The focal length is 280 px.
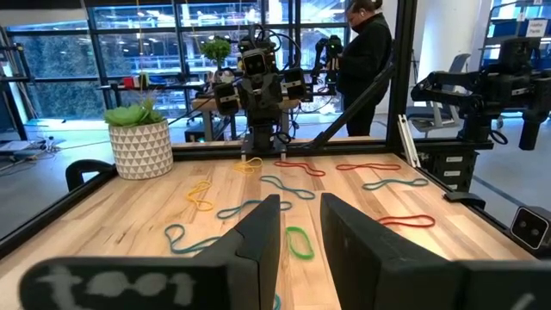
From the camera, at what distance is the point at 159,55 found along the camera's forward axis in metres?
3.814

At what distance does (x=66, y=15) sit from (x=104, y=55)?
1.904ft

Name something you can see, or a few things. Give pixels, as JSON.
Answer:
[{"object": "person", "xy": [366, 60]}]

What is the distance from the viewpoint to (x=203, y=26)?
372.8 cm

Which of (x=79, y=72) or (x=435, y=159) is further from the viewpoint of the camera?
(x=79, y=72)

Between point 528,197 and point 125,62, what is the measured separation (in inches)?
187.58

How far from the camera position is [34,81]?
3670 mm

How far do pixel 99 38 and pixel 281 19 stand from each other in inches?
96.89

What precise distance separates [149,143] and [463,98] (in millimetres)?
829

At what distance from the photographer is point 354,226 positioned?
0.076m

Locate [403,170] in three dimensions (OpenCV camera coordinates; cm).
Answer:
(30.0, 2.9, 66.2)

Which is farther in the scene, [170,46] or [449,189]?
[170,46]

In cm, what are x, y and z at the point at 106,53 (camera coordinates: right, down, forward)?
(-233.1, -142.0, 376.9)

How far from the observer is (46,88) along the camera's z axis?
386.0 cm

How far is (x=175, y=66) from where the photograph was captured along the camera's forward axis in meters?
3.861

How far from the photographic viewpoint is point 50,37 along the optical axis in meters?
3.673

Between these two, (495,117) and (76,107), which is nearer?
(495,117)

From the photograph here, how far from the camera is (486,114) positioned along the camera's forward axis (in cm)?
73.2
